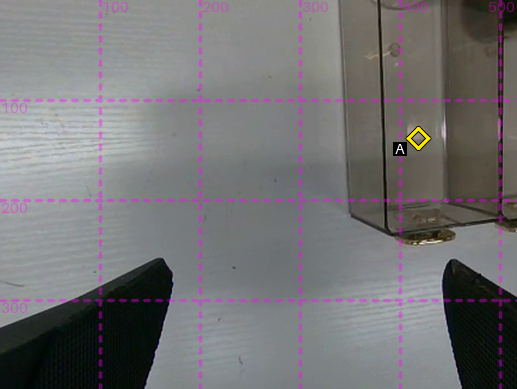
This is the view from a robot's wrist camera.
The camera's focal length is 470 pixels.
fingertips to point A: 8.3 inches
